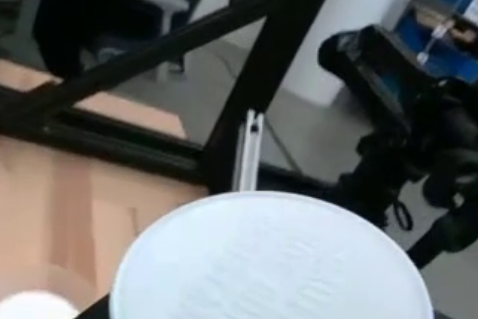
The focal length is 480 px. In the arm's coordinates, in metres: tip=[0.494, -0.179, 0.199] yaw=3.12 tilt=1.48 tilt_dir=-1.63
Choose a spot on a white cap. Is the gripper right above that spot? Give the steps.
White cap: pixel (273, 316)
Where the gripper would land: below the picture
Gap right in the picture ≈ -0.009 m
Gap up in the picture ≈ -0.036 m (measured in the arm's xy plane; from this camera angle, the point appears above the landing spot)
Picture right, in the arm's axes = (cos(yaw), sin(yaw)) = (cos(3.12), sin(3.12)) = (-1.000, 0.022)
Picture up, in the arm's axes = (-sin(yaw), cos(yaw)) = (-0.022, -1.000)
Move = gap right × picture right + gap up × picture up = -0.009 × (-1.000, 0.022) + (-0.036) × (-0.022, -1.000) = (0.010, 0.036) m
Target = tip + move = (0.494, -0.179) + (0.010, 0.036) = (0.504, -0.143) m
Length of the move = √(0.010² + 0.036²) = 0.037 m
Lined up (within 0.02 m)? 0.037 ≥ 0.02, so no
